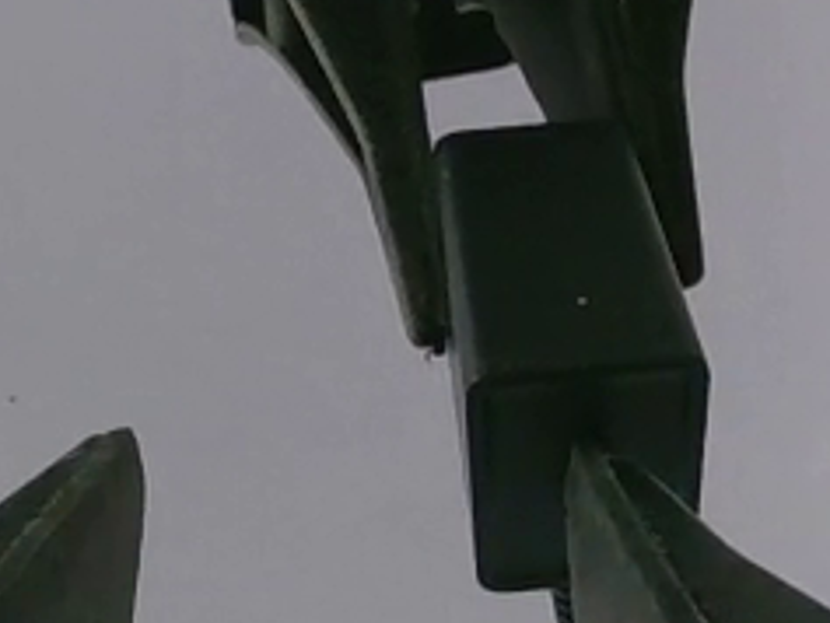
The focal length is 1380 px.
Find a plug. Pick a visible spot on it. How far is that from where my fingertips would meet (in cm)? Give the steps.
Where the fingertips would meet: at (355, 474), depth ≈ 14.9 cm
Plug: at (579, 337), depth ≈ 14.5 cm
Forward = object depth − fingertip depth = 14.5 − 14.9 = -0.4 cm
Right of the fingertips ≈ 2.4 cm
Down from the fingertips ≈ -1.5 cm
Straight-line distance = √(forward² + right² + down²) = √((-0.4)² + 2.4² + (-1.5)²) = 2.9 cm
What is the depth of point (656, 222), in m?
0.163
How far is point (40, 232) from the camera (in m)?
0.637
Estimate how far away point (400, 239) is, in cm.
17.7
